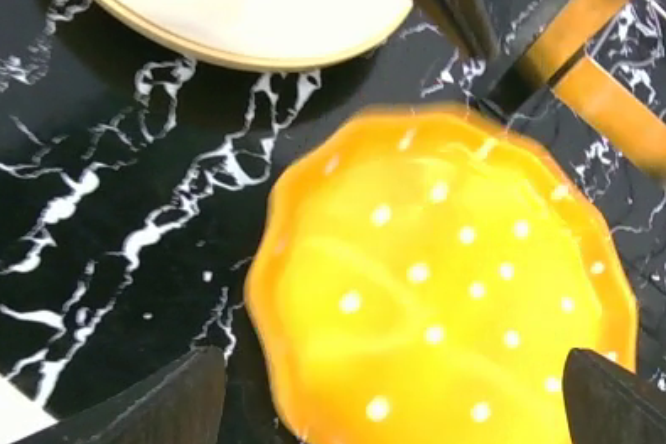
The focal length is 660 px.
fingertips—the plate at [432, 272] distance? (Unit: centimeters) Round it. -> About 16 cm.
